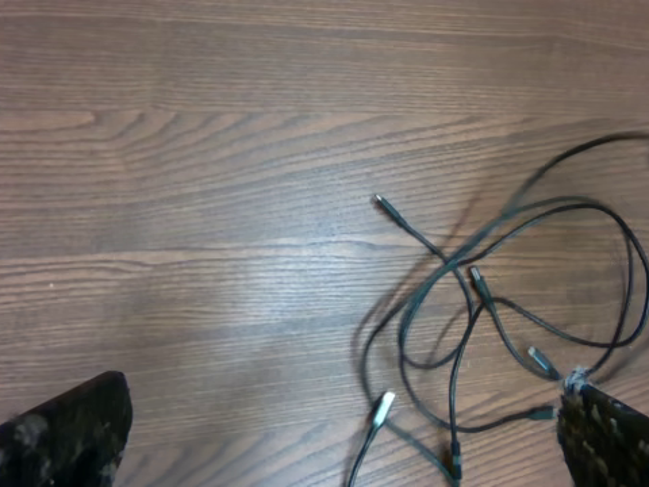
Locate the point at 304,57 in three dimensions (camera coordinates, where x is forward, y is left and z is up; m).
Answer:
(0.432, 0.019, 0.182)

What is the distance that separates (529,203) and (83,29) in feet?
1.500

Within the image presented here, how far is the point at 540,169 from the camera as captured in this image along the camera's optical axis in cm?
46.4

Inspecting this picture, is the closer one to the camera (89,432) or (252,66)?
(89,432)

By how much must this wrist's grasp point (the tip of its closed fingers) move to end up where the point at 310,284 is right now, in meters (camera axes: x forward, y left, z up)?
(0.303, 0.017, -0.003)

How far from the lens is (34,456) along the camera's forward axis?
0.227 feet

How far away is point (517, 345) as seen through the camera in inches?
16.83

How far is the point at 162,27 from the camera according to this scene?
409 mm

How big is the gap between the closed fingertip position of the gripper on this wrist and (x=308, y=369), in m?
0.302

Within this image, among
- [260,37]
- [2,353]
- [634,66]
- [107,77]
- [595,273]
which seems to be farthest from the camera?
[634,66]

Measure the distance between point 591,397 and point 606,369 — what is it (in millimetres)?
447

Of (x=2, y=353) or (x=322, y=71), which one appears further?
(x=322, y=71)

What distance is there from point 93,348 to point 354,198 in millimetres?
254

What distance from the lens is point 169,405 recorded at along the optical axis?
1.188ft

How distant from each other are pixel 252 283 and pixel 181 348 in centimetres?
7.8

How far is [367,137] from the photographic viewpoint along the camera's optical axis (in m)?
0.431

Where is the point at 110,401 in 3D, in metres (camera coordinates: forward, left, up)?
(0.089, 0.042, -0.031)

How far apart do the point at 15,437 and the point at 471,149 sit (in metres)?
0.452

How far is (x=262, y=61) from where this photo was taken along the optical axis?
423 mm

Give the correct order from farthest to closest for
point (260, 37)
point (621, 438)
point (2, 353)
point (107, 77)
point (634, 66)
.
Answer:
point (634, 66) → point (260, 37) → point (107, 77) → point (2, 353) → point (621, 438)

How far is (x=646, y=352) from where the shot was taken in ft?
1.494

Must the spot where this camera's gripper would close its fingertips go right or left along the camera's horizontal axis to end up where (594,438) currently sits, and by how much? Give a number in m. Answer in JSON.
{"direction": "right", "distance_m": 0.047}

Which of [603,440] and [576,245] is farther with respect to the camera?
[576,245]

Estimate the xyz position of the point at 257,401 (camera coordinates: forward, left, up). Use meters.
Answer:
(0.375, 0.056, -0.133)

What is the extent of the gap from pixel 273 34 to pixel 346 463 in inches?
15.88

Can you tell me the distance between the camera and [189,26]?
1.360 ft

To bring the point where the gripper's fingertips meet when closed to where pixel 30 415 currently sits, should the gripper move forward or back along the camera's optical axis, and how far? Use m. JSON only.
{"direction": "back", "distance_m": 0.022}
